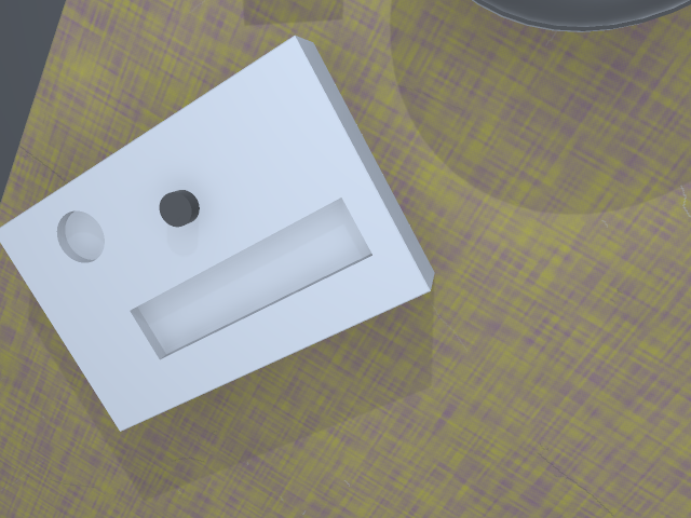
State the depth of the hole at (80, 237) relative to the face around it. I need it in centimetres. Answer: 0.5
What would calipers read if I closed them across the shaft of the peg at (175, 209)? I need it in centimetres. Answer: 1.3
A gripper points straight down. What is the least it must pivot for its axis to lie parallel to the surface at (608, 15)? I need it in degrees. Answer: 36
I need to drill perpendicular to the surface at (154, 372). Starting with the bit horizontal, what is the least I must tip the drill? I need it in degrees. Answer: 90
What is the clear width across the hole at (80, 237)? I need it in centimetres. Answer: 2.2
